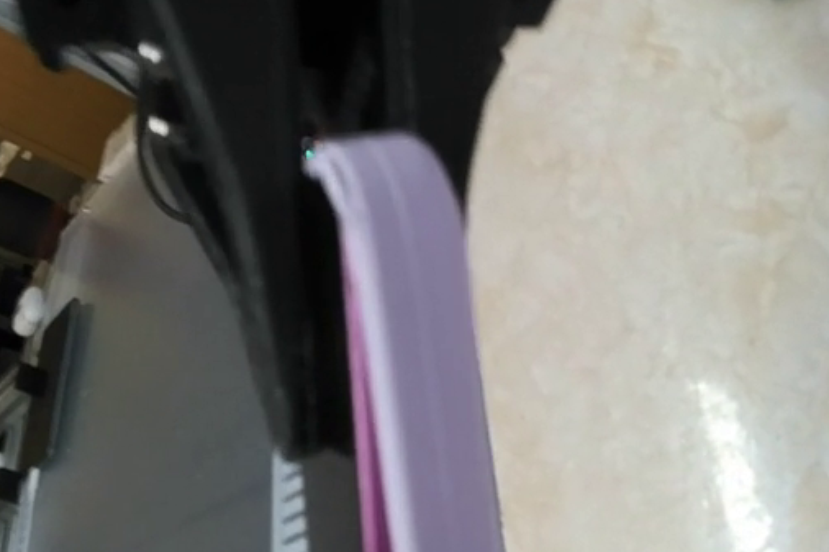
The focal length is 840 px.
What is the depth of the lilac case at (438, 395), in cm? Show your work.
True size ≈ 1.1 cm
Edges: (371, 410), (480, 386)
Size in pixels = √((480 − 371)² + (410 − 386)²) = 112 px
Depth = focal length × true size / size in pixels = 840 × 1.1 / 112 = 8.3 cm
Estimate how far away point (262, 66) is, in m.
0.105
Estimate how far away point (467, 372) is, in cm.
8.4
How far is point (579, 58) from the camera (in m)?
0.359
